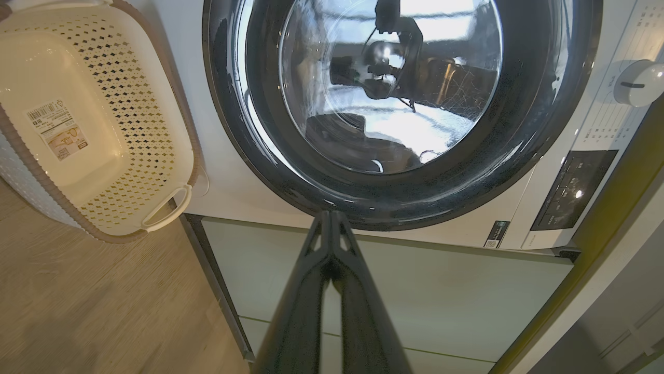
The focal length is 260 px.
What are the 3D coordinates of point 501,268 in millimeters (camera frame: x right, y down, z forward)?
(329, 167, 479)

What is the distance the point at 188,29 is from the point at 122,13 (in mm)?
83

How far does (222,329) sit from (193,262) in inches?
13.92

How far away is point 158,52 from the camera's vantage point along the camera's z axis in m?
0.381

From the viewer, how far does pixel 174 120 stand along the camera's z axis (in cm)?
44.9

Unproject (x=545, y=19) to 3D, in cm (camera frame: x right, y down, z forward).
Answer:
(25.1, -18.9, 27.9)

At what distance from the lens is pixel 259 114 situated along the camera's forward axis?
0.398 m

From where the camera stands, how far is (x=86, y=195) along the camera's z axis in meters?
0.408

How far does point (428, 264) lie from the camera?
518 mm

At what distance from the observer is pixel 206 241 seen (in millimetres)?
675

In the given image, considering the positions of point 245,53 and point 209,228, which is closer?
point 245,53

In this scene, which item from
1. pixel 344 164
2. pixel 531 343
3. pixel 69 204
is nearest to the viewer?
pixel 69 204

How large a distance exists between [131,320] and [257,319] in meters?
0.376

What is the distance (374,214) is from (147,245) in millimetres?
504

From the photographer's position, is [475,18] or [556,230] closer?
[475,18]

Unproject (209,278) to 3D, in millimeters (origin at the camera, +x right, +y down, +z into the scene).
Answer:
(-374, 299, 781)

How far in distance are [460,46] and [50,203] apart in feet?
1.824

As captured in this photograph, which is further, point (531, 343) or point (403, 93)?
point (531, 343)

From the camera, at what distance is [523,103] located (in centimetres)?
33.2

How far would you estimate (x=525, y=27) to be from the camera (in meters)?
0.295

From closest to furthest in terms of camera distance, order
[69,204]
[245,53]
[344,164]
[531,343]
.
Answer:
[69,204], [245,53], [344,164], [531,343]

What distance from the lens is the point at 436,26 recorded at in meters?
0.330

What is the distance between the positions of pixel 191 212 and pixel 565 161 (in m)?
0.715
